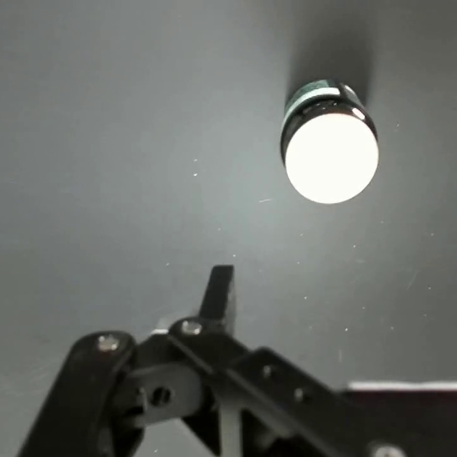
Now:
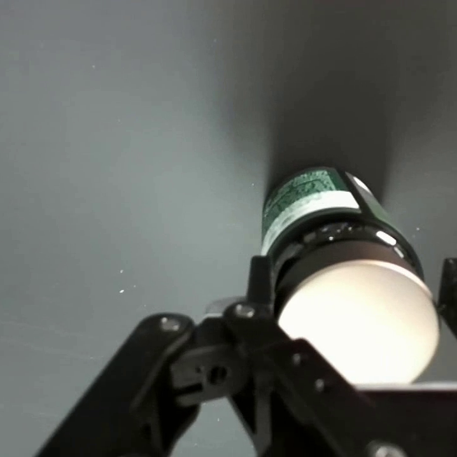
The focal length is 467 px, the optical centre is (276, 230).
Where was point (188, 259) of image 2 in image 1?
[238, 149]
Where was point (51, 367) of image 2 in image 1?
[147, 230]
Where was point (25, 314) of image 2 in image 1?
[130, 191]
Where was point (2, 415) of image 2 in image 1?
[114, 265]
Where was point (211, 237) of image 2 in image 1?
[254, 133]
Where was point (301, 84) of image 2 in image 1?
[313, 22]
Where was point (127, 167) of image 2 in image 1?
[198, 84]
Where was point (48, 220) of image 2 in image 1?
[146, 123]
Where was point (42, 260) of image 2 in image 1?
[142, 152]
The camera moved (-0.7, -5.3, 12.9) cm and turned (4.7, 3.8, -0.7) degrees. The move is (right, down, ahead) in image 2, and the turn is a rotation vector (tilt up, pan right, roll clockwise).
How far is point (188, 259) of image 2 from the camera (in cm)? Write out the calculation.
Match in image 1: (238, 149)
Lens distortion: small
Corrected for the turn = (238, 149) rotated by (-4.7, -3.8, 0.7) degrees = (208, 187)
Parallax in y = 187 - 259 = -72 px
Pixels from centre = 187 - 230 = -43 px
Depth = (focal length * move down - pixels from centre * move ahead) / parallax = (467 * (-5.3) - (-43) * 12.9) / (-72) = (-2475.1 - (-554.7)) / (-72) = -1920.4 / (-72) = 26.7 cm
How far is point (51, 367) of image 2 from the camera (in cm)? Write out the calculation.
Match in image 1: (147, 230)
Lens distortion: small
Corrected for the turn = (147, 230) rotated by (-4.7, -3.8, 0.7) degrees = (112, 267)
Parallax in y = 267 - 367 = -100 px
Pixels from centre = 267 - 230 = 37 px
Depth = (focal length * move down - pixels from centre * move ahead) / parallax = (467 * (-5.3) - 37 * 12.9) / (-100) = (-2475.1 - 477.3) / (-100) = -2952.4 / (-100) = 29.5 cm
